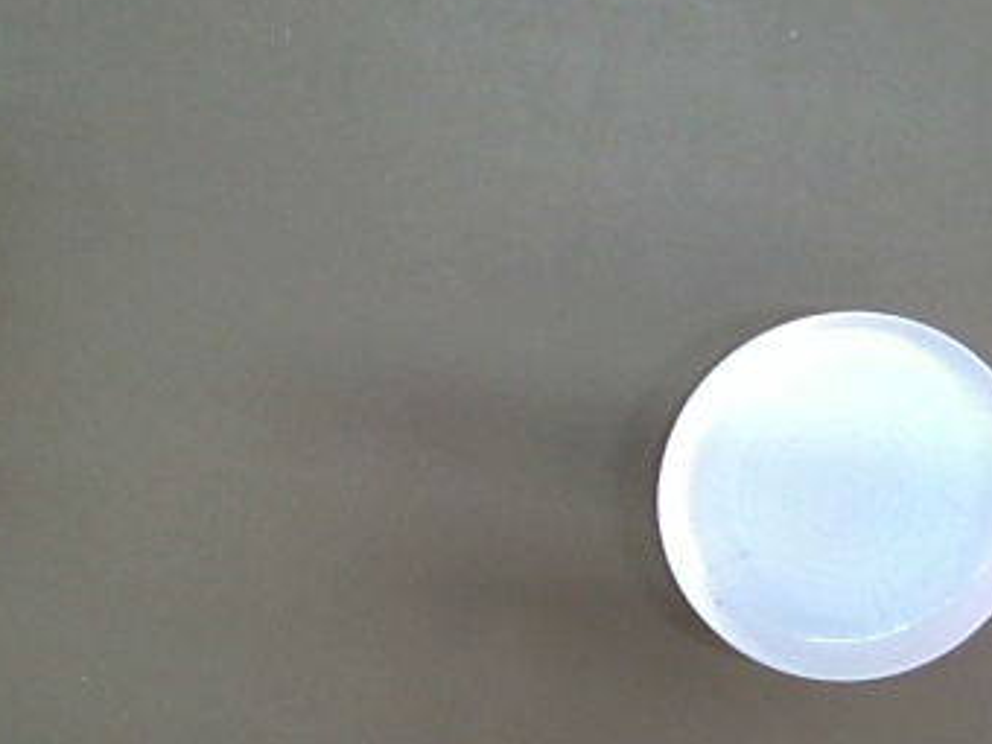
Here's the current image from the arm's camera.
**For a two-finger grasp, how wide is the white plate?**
About 19 cm

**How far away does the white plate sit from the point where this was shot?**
About 56 cm

